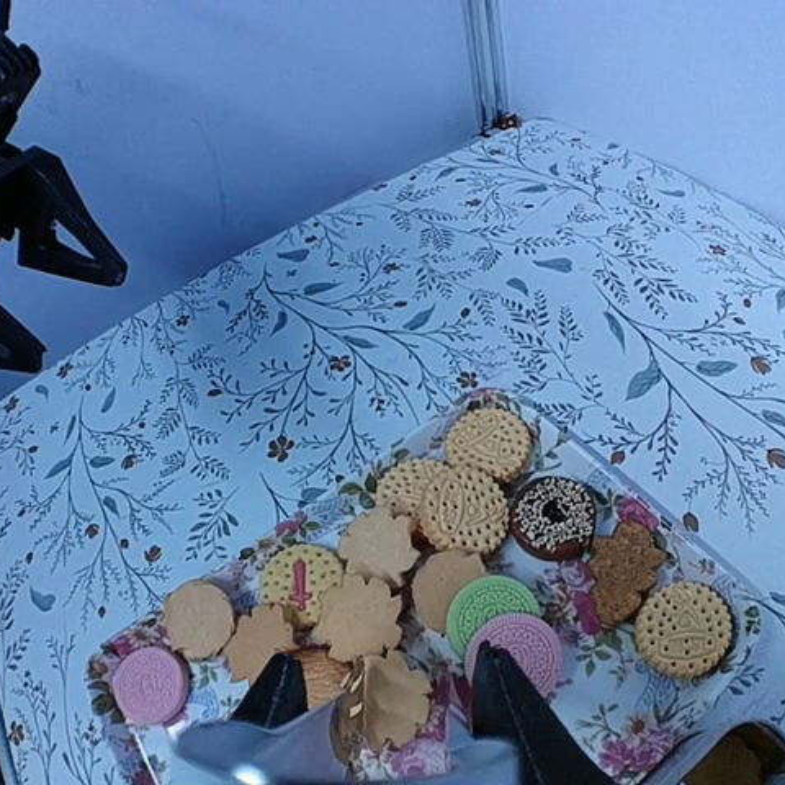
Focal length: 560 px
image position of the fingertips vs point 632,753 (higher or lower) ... Higher.
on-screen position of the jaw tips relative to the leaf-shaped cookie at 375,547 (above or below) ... Below.
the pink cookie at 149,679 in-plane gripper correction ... 12 cm left; 16 cm down.
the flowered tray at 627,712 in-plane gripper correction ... 11 cm right; 13 cm down.
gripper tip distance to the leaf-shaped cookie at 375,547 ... 18 cm.
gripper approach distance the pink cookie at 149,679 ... 10 cm.
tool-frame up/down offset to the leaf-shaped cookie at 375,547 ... 10 cm down.
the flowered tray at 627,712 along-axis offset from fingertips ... 6 cm.
